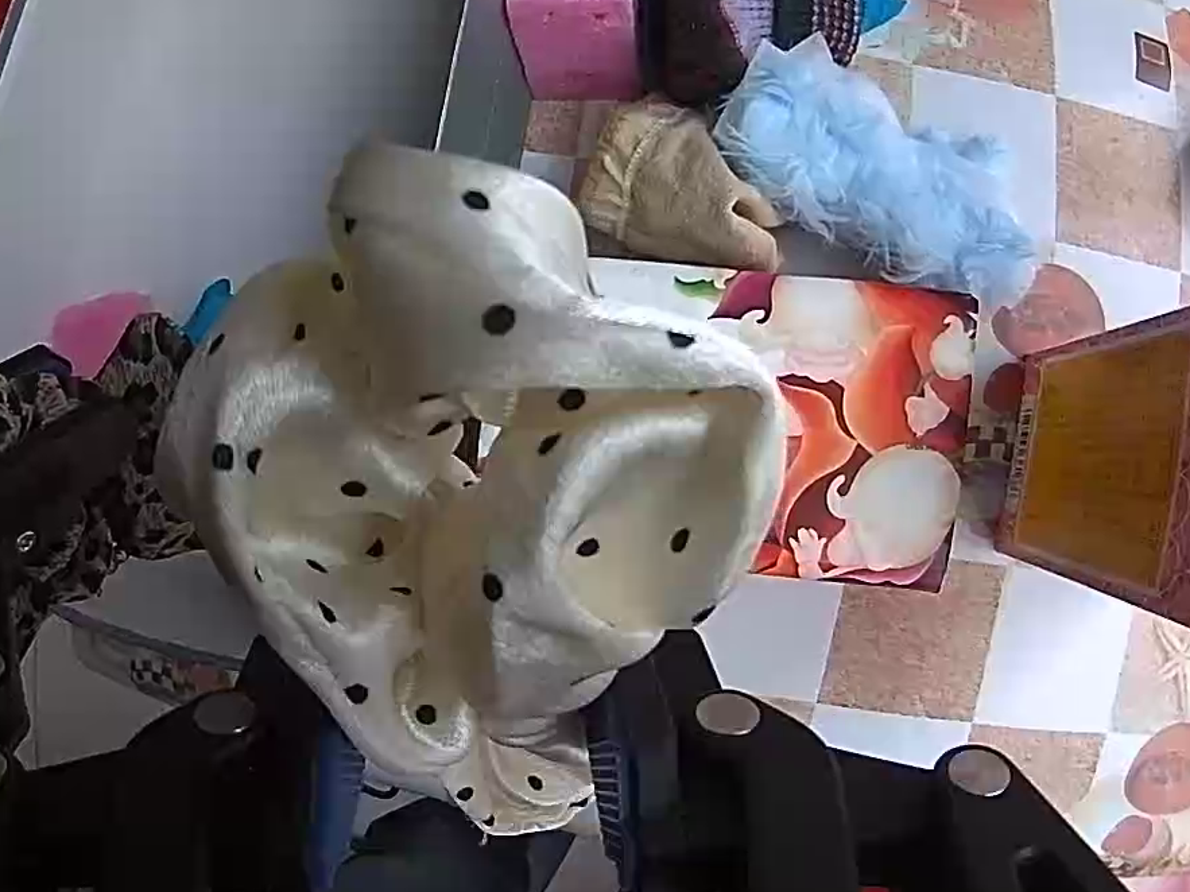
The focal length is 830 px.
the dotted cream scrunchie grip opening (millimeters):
57
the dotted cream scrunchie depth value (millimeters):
82
